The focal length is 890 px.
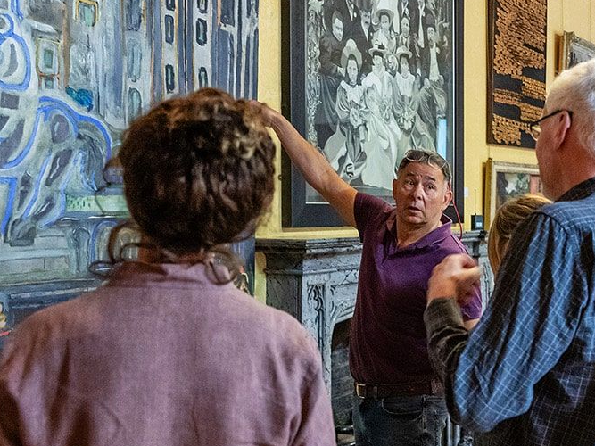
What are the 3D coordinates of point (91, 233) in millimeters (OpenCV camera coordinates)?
(-705, 34, 3196)

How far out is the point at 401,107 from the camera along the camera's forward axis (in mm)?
5025

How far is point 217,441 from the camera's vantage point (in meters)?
1.26

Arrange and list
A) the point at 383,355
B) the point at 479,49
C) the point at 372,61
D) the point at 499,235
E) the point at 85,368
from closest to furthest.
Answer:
1. the point at 85,368
2. the point at 499,235
3. the point at 383,355
4. the point at 372,61
5. the point at 479,49

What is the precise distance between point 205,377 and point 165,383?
0.05 meters

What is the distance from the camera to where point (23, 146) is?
9.75ft

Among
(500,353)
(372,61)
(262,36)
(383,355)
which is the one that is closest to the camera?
(500,353)

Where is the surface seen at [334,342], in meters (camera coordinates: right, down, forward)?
(0.21, 0.66, 4.94)

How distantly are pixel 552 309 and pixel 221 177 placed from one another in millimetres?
686

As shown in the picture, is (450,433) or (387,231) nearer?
(387,231)

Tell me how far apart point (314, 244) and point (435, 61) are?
190cm

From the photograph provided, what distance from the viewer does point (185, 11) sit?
3544 mm

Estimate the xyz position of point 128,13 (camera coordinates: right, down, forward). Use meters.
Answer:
(-0.60, -0.76, 3.31)

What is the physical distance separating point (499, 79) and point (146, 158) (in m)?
5.24

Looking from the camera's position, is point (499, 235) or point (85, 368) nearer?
point (85, 368)

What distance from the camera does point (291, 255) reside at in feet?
13.1

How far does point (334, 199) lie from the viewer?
3.34m

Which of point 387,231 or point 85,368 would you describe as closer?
point 85,368

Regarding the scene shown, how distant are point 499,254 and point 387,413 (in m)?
0.92

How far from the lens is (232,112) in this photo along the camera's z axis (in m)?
1.28

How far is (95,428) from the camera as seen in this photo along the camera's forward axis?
125 centimetres

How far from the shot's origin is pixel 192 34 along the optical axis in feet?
11.7

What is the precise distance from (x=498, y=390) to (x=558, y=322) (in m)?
0.17
